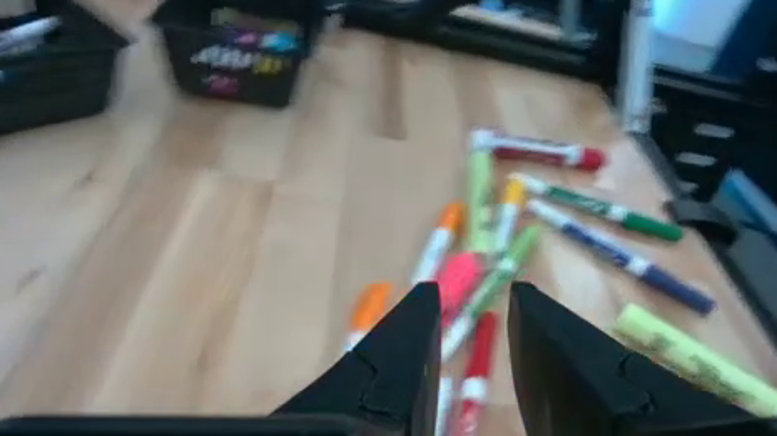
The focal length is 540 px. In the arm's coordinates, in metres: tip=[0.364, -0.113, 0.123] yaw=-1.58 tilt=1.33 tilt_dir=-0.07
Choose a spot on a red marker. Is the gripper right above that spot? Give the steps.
Red marker: at (518, 149)
Spot straight below the gripper: below the picture
Gap right in the picture ≈ 0.085 m
Gap up in the picture ≈ 0.308 m
Picture right, in the arm's axes = (cos(yaw), sin(yaw)) = (cos(-1.58), sin(-1.58)) = (-0.009, -1.000)
Picture up, in the arm's axes = (-sin(yaw), cos(yaw)) = (1.000, -0.009)
Move = gap right × picture right + gap up × picture up = 0.085 × (-0.009, -1.000) + 0.308 × (1.000, -0.009) = (0.307, -0.088) m
Target = tip + move = (0.364, -0.113) + (0.307, -0.088) = (0.671, -0.201) m
Distance to move = √(0.307² + (-0.088)²) = 0.319 m
Lined up (within 0.02 m)? 0.319 ≥ 0.02, so no
